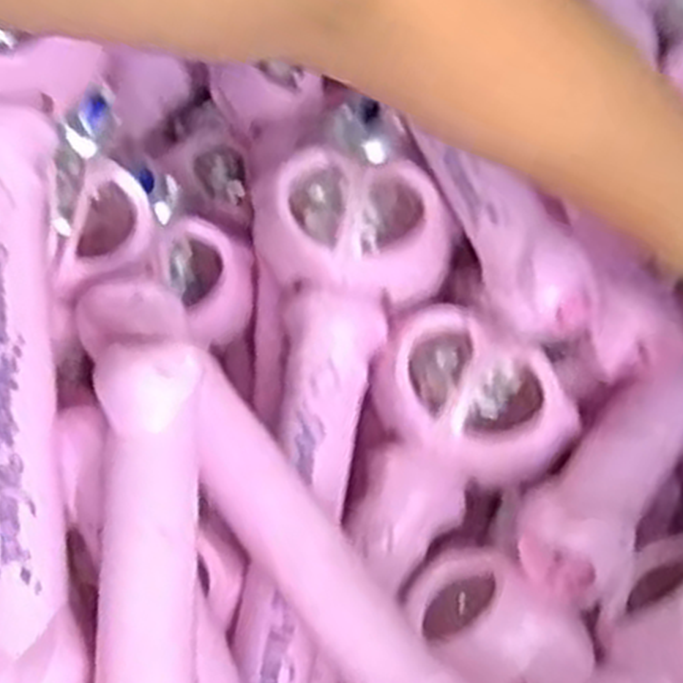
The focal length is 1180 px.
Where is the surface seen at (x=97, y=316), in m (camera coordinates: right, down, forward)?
(-0.112, -0.012, 0.531)

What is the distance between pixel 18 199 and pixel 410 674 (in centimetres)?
25.5

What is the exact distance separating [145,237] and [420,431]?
0.546ft

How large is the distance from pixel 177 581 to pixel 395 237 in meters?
0.222

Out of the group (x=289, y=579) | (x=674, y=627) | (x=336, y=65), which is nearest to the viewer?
(x=336, y=65)

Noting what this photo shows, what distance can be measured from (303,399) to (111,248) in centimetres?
12.4

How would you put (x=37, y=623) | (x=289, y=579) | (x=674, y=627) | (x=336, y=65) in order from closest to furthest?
(x=336, y=65) < (x=37, y=623) < (x=289, y=579) < (x=674, y=627)

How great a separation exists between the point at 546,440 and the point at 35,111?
0.279 metres

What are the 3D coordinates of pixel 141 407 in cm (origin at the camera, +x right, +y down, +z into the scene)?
(-7.8, 2.6, 45.3)

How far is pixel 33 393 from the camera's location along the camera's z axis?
0.473m

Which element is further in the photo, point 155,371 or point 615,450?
point 615,450

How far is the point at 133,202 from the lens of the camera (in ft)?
1.897

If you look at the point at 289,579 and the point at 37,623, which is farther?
the point at 289,579

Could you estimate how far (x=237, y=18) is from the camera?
1.034 ft

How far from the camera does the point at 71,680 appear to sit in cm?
43.5

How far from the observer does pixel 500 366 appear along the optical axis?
568 millimetres

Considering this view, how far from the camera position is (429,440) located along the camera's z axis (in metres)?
0.567

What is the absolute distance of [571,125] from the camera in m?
0.407

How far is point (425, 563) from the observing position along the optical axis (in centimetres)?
57.0

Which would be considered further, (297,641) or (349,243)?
(349,243)

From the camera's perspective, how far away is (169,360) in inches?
18.44

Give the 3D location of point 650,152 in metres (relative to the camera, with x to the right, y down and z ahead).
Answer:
(0.106, -0.066, 0.421)

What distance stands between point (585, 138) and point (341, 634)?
0.713ft
